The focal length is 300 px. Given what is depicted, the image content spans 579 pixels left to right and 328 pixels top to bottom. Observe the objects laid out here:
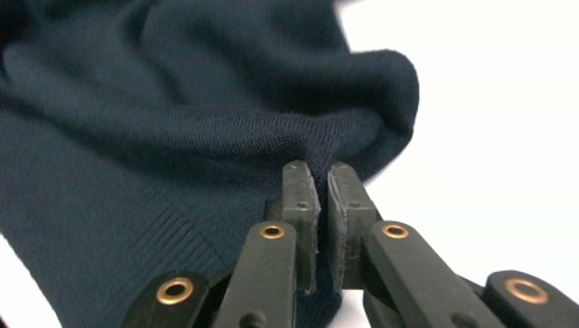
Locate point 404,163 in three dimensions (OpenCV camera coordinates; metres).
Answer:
(0.060, 0.000, 0.153)

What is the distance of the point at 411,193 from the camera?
0.488 feet

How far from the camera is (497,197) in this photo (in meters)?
0.14

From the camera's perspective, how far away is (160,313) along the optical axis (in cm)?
5.0

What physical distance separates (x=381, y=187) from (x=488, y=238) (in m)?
0.05

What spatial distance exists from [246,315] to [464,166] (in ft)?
0.46

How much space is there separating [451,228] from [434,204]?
1.3cm

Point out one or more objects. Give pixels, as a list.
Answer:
- knit (171, 103)

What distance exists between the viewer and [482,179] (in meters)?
0.14

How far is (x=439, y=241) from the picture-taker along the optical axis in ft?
0.45

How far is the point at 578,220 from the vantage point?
0.431 ft

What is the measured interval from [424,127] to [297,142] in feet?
0.27

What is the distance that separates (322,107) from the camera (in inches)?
5.98

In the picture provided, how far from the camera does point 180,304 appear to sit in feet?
0.17

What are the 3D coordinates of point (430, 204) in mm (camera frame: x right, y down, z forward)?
(70, 20, 145)
